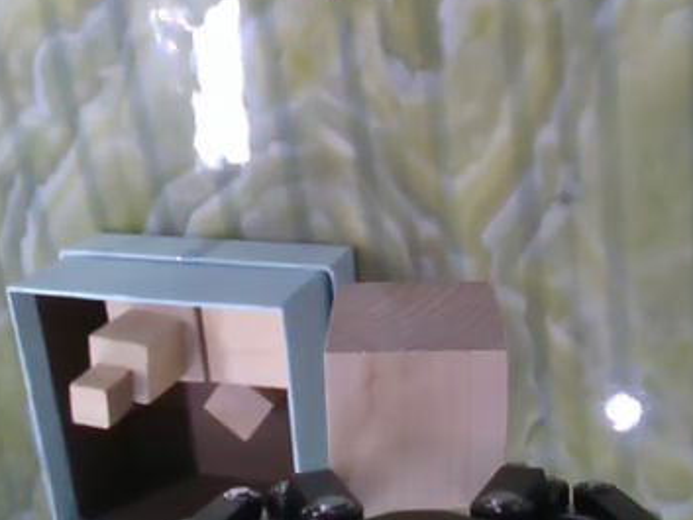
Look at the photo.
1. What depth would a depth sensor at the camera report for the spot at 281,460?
51.0 cm
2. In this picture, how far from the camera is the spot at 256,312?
42.0 cm
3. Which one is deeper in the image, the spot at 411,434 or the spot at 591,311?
the spot at 591,311
